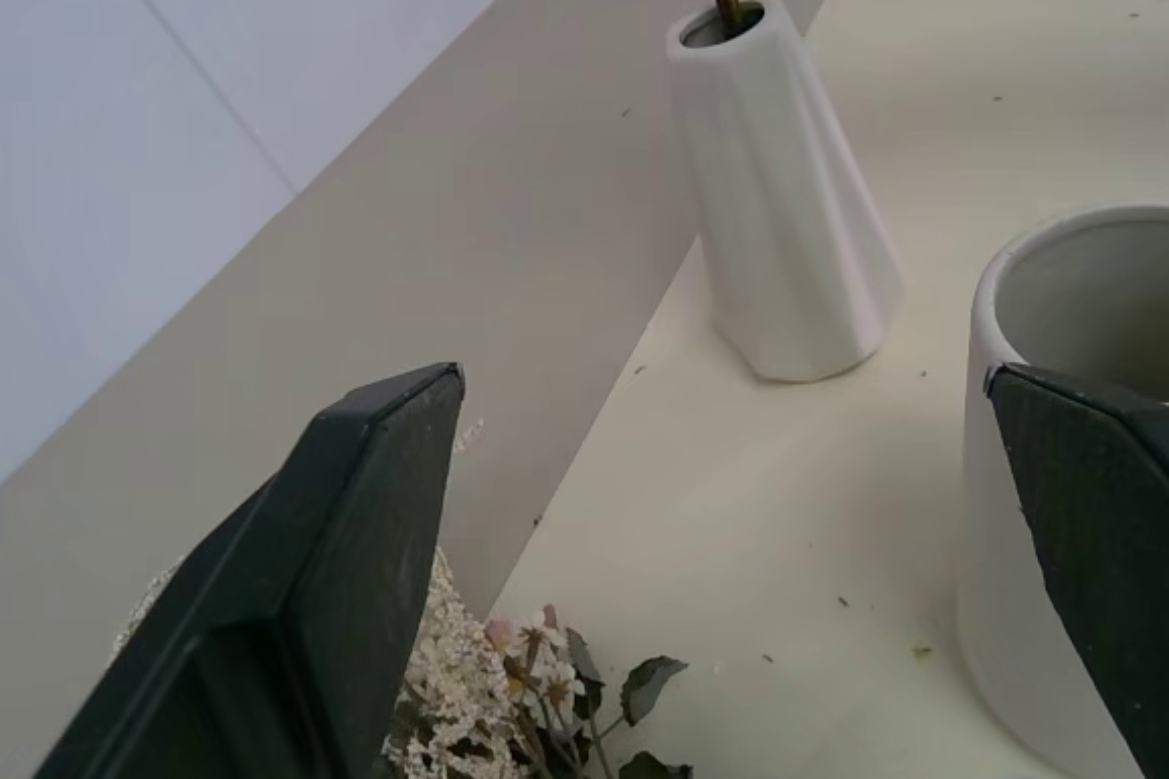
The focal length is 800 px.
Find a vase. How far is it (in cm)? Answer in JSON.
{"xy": [805, 286], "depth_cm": 30.2}
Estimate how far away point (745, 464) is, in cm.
31.8
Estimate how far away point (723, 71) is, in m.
0.256
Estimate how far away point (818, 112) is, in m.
0.274
